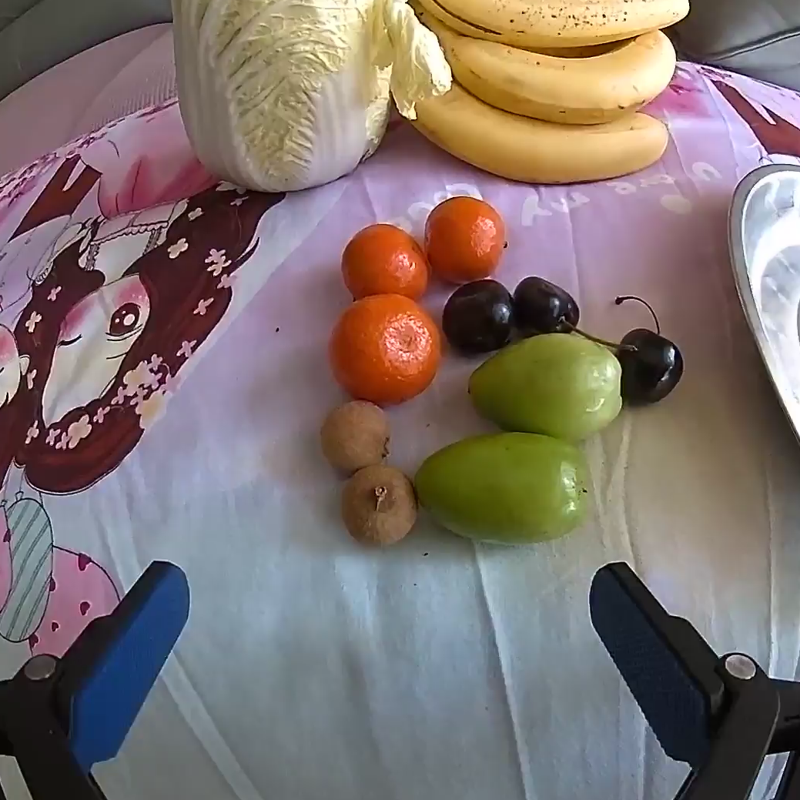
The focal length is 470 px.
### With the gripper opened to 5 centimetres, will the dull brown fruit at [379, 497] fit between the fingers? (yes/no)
Yes

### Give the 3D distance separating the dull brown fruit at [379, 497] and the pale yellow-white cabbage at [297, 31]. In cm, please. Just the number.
18

